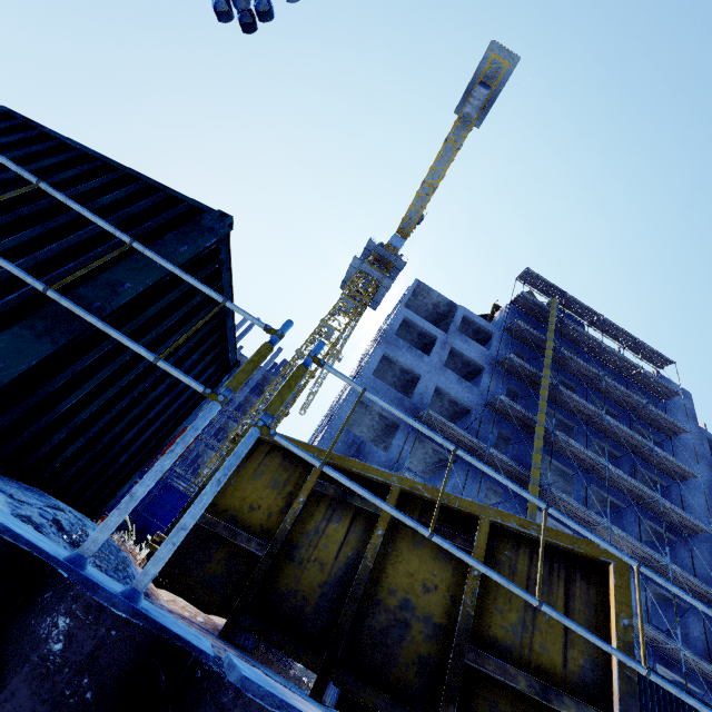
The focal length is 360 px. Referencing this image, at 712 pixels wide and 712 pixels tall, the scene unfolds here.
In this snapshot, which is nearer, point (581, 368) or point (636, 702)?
point (636, 702)

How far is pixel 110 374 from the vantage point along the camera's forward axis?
303 cm

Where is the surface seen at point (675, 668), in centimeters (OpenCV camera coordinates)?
(1661, 1620, 1848)

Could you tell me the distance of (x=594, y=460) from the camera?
2261 centimetres

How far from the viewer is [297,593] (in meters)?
2.83

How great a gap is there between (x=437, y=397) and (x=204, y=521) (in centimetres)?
2262

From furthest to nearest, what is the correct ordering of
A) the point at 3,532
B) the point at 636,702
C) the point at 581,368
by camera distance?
the point at 581,368
the point at 636,702
the point at 3,532

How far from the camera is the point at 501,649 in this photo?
244 cm

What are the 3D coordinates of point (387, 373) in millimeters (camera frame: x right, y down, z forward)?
(2249, 1223, 25250)

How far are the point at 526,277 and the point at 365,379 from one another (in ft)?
69.1

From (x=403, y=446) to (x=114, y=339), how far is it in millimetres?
18075

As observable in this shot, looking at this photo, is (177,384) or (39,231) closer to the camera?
(39,231)

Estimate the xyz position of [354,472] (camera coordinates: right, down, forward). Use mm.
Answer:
(-17, 1150, 3521)

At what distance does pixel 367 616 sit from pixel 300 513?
3.30ft

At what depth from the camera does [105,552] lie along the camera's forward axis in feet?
7.79

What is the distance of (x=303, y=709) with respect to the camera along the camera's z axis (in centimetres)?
126

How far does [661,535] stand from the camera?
24516mm

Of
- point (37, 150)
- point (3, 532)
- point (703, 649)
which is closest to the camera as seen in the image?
point (3, 532)

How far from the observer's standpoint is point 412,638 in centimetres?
254

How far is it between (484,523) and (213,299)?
135 inches

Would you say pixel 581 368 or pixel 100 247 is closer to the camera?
pixel 100 247

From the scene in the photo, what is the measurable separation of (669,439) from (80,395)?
38375 millimetres

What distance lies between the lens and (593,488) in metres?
24.2
